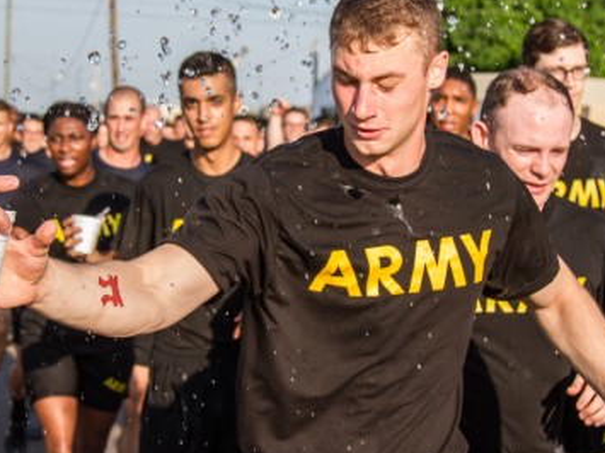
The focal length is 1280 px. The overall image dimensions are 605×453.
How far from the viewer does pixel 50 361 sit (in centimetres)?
684

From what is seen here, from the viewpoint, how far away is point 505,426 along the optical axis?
5063mm

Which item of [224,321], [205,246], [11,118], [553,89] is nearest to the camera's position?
[205,246]

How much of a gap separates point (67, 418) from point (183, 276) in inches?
143

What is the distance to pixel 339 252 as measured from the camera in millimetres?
3505

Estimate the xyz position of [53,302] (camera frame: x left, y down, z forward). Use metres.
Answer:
(0.60, 0.18, 3.07)

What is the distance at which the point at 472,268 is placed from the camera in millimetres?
3735

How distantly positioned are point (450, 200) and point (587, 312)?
722mm

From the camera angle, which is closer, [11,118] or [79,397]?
[79,397]

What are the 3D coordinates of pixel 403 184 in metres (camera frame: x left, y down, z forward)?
(-0.28, -0.12, 3.62)

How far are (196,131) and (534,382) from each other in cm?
221

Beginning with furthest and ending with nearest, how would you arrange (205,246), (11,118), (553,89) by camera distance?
(11,118) → (553,89) → (205,246)

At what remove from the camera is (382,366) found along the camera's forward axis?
11.7 ft

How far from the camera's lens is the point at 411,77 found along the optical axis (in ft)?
11.7

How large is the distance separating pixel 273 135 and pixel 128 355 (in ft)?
24.8

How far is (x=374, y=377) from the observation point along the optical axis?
3.57 meters

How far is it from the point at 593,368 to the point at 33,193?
4252 millimetres

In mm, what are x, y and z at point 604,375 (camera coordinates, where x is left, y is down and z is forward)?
(-939, 464, 4078)

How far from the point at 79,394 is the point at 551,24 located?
10.4 ft

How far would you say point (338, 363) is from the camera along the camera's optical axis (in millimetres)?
3547

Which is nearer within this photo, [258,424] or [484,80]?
[258,424]

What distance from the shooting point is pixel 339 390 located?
140 inches

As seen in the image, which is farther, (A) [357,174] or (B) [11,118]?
(B) [11,118]
